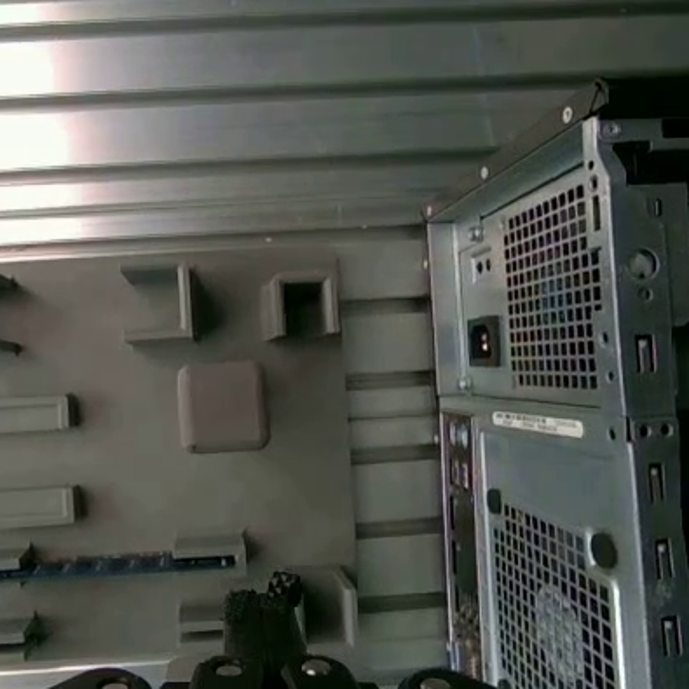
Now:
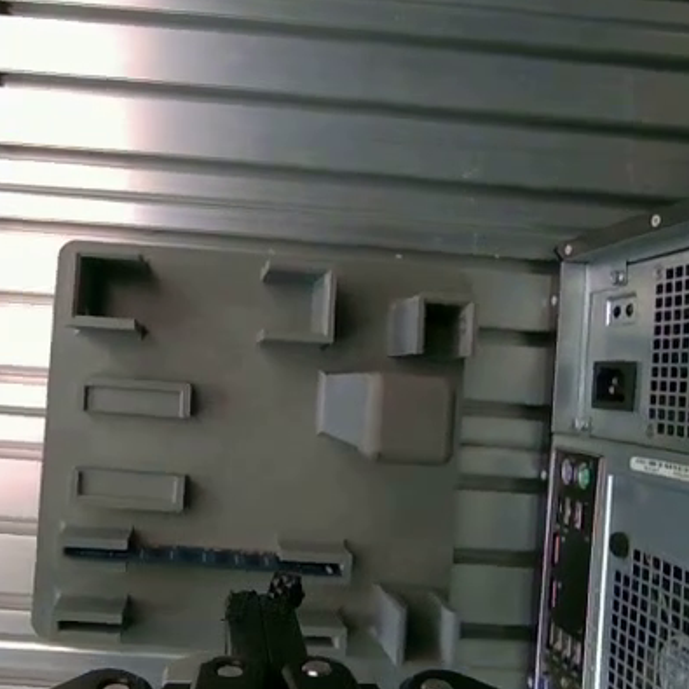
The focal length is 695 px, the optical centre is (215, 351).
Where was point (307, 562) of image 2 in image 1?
[202, 557]
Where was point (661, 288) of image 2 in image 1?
[507, 239]
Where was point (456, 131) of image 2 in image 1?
[307, 107]
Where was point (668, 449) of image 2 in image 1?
[529, 399]
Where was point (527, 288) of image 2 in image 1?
[401, 255]
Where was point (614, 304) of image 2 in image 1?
[477, 260]
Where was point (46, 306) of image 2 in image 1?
out of view
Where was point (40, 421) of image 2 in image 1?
out of view
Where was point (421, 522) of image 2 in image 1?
[318, 502]
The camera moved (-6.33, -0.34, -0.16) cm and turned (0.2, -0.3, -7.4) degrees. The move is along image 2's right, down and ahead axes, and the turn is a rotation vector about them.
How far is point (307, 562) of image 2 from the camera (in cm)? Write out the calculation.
In image 1: (202, 557)
Lens distortion: small
Without the rotation = (202, 557) rotated by (-0.2, 0.3, 7.4) degrees = (179, 556)
Shift in x = 179 - 307 = -128 px
Pixels from centre = 179 - 215 = -36 px
Depth = (focal length * move right - pixels from centre * move ahead) / shift = (695 * (-6.33) - (-36) * (-0.16)) / (-128) = (-4399.35 - 5.76) / (-128) = -4405.11 / (-128) = 34.4 cm
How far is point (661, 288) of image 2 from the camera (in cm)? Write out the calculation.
In image 1: (507, 239)
Lens distortion: too large to triangulate
Depth ~ 30.9 cm
